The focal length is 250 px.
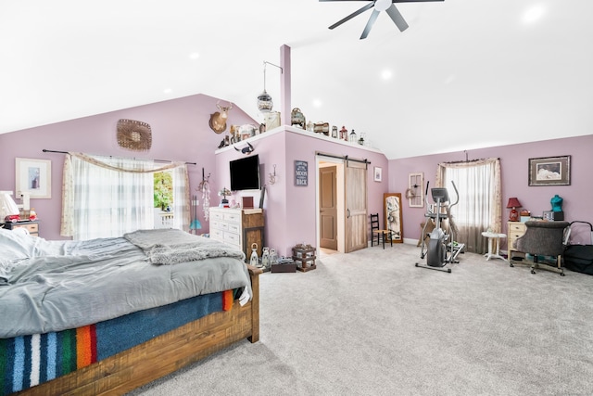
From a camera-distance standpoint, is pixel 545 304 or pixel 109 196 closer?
pixel 545 304

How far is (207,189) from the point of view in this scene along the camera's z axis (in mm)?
5941

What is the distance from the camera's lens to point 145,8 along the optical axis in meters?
2.19

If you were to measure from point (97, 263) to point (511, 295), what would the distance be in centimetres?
416

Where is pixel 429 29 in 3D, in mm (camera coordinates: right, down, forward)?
(1712, -2171, 3268)

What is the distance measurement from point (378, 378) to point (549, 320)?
6.51 feet

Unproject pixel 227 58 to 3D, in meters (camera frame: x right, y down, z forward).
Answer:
(-1.10, -2.22, 4.05)

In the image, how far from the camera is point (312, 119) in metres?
5.81

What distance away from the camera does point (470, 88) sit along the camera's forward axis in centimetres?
397

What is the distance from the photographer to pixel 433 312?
2.55 m

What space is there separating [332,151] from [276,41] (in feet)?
6.86

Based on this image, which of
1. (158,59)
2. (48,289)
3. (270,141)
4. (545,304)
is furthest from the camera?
(270,141)

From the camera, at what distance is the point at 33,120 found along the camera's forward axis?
360 centimetres

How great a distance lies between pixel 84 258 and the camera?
6.14ft

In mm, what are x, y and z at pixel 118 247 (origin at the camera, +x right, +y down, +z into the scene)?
(-1628, 448, 2316)

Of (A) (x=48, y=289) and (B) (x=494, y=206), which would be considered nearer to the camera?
(A) (x=48, y=289)

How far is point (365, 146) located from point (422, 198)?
1.88 m

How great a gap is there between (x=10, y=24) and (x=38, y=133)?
328 cm

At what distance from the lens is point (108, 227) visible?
471cm

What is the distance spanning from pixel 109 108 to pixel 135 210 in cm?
190

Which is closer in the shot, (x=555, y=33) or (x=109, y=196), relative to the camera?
(x=555, y=33)

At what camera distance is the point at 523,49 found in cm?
323

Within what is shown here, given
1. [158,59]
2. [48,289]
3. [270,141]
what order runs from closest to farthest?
[48,289] → [158,59] → [270,141]
